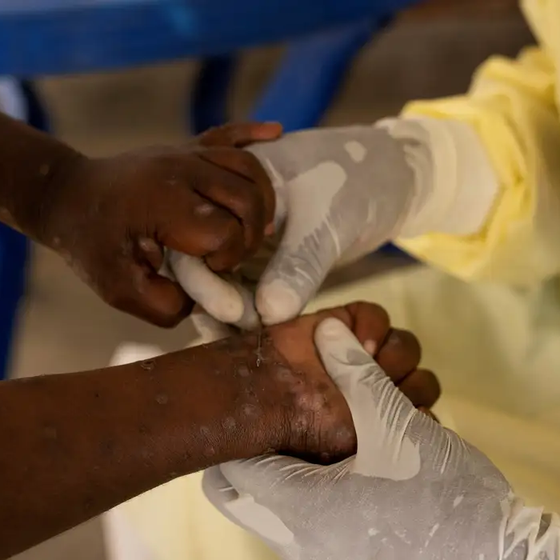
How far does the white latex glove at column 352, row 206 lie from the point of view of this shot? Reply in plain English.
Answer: Approximately 0.573 m.
